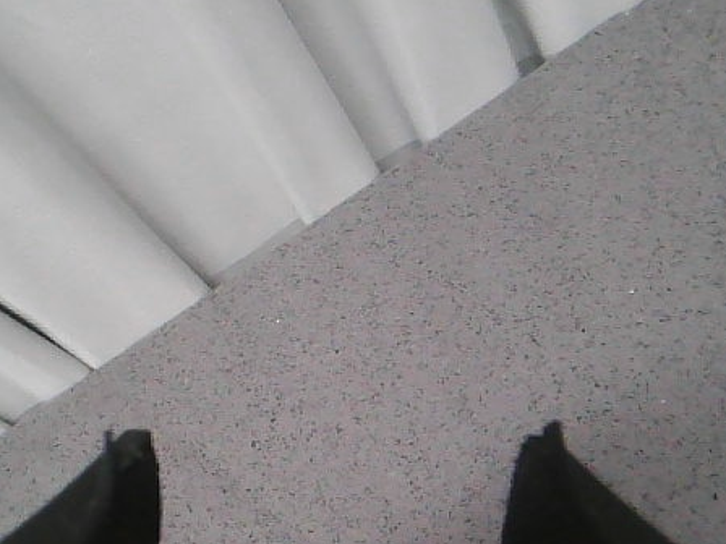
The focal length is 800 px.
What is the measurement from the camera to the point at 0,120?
17.53 inches

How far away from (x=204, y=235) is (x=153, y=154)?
87mm

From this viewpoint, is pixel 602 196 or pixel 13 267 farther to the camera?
pixel 602 196

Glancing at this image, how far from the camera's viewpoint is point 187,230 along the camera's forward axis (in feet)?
1.944

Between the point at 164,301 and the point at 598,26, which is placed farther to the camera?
the point at 598,26

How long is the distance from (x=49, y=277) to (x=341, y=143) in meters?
0.219

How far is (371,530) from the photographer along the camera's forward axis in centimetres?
46.4

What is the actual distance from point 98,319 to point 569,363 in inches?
12.76

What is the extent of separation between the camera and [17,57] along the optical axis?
45.4 cm

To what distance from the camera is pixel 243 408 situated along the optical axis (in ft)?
1.765

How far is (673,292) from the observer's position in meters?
0.486

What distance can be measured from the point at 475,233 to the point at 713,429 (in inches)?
7.72

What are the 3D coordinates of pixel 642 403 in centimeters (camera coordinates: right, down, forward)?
(15.6, 7.4, 45.5)

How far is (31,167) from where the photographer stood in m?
0.467

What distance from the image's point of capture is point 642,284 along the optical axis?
49.6cm

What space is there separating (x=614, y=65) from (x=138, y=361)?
1.365 ft

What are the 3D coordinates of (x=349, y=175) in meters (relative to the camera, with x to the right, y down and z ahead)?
(-0.010, -0.072, 0.595)

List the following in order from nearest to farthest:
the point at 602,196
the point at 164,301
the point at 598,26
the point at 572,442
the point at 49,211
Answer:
the point at 572,442 → the point at 49,211 → the point at 602,196 → the point at 164,301 → the point at 598,26

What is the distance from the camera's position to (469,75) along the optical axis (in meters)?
0.592

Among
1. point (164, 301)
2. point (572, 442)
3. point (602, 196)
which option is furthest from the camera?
point (164, 301)

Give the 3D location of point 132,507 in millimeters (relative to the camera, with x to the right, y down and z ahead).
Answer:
(-28, 28, 95)

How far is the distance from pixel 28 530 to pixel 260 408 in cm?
45.7
